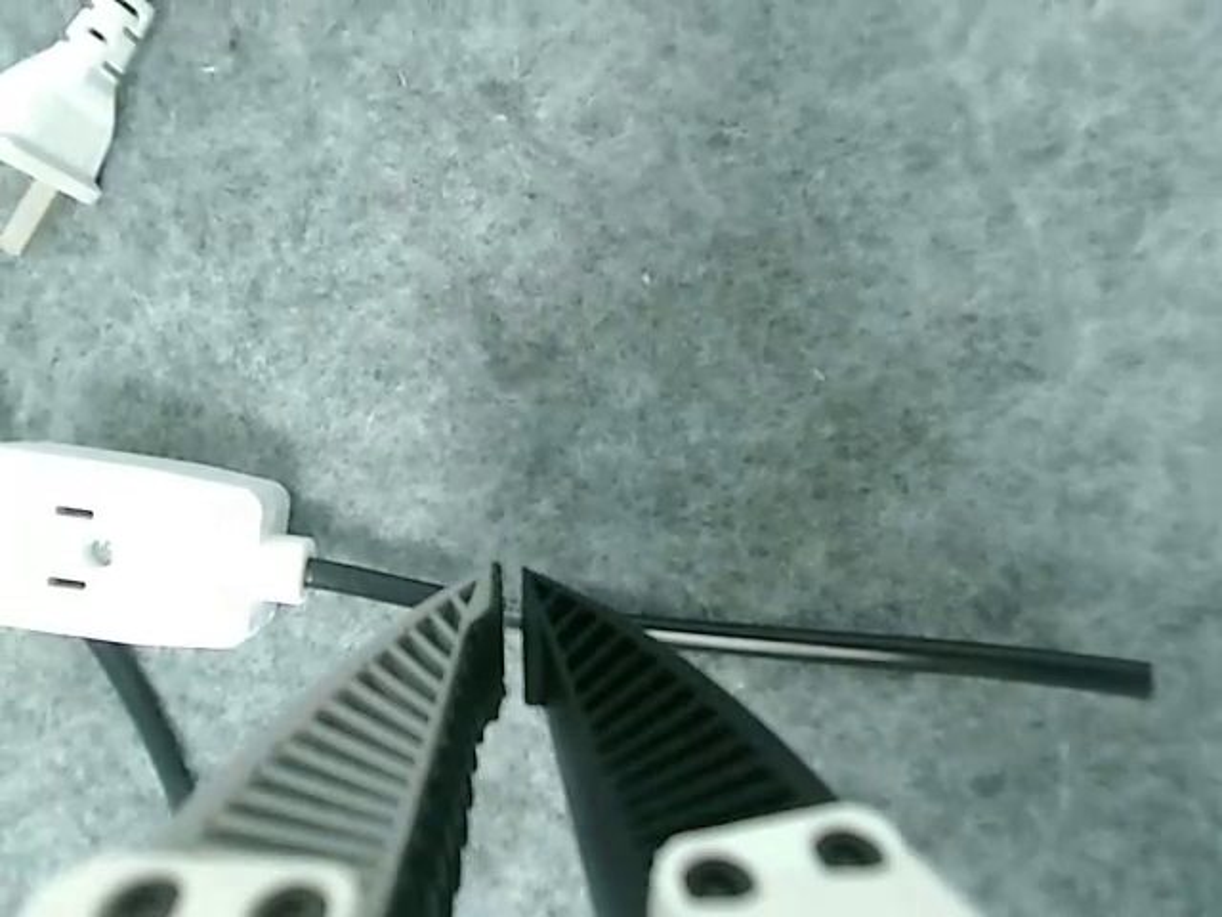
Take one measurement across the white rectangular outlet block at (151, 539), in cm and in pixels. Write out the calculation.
Real span ~ 3.1 cm
Opposite edges: (138, 644), (162, 458)
Apparent span = sqrt((162 - 138)**2 + (644 - 458)**2) = 188 px
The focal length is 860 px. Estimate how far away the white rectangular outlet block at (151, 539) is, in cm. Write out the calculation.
Depth = focal length * real span / apparent span = 860 * 3.1 / 188 = 14.2 cm
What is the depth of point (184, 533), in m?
0.142
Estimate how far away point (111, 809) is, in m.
0.170
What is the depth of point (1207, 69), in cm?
12.4
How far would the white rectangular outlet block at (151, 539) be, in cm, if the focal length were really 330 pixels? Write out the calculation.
Depth = focal length * real span / apparent span = 330 * 3.1 / 188 = 5.4 cm
